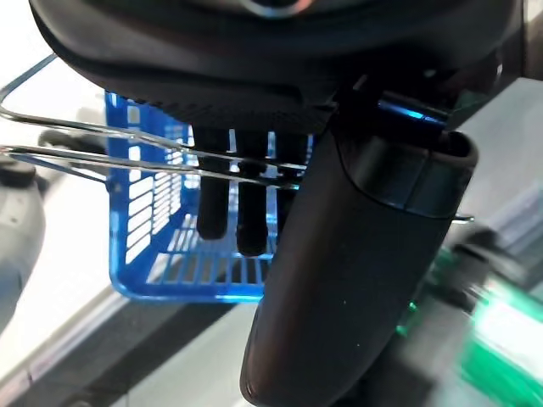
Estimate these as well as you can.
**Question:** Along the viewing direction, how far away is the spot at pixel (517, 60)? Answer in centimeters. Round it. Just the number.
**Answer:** 75

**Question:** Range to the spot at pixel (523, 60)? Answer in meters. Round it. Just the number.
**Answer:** 0.74

